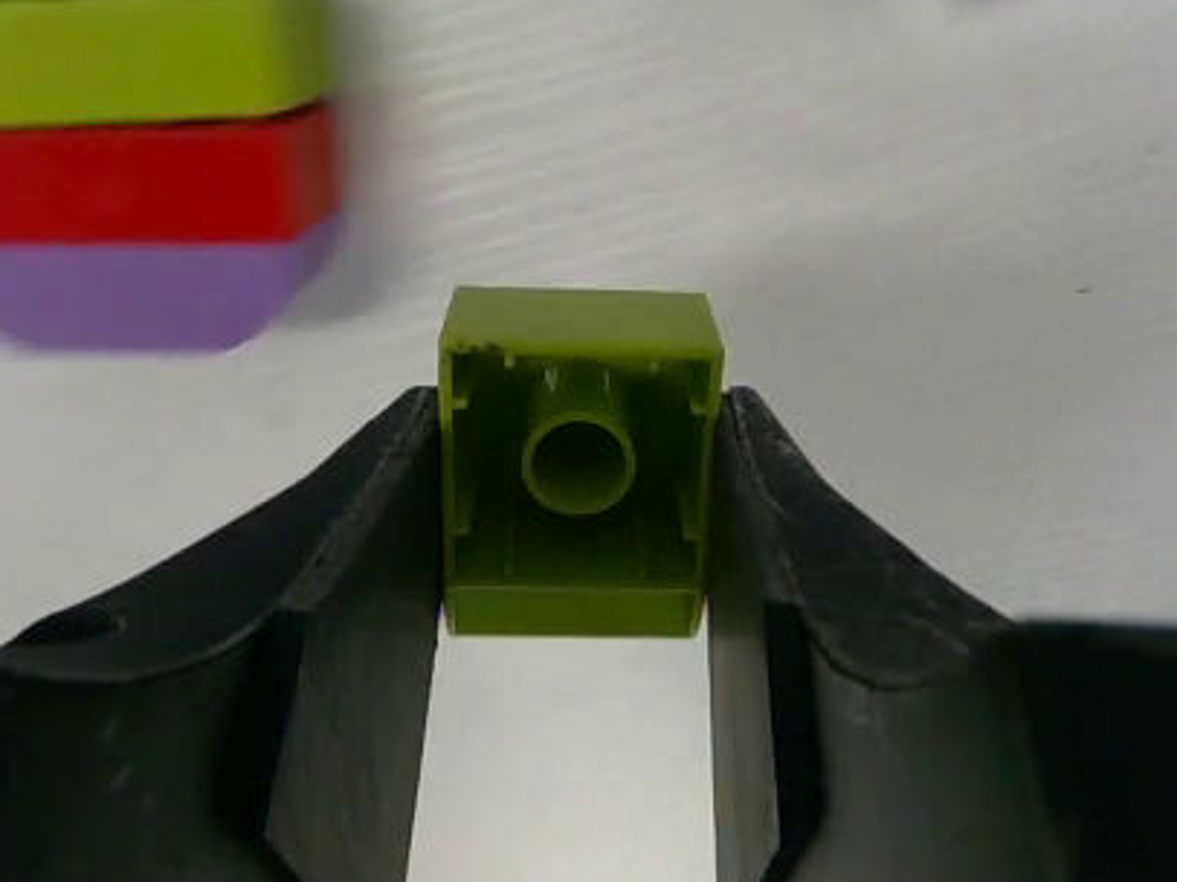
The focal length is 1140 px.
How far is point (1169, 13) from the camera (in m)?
0.19
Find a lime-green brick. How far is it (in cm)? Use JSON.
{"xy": [578, 393], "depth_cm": 13.1}
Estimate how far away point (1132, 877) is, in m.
0.03
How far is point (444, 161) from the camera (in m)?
0.21
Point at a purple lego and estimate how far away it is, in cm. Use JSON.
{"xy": [44, 297], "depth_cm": 18.7}
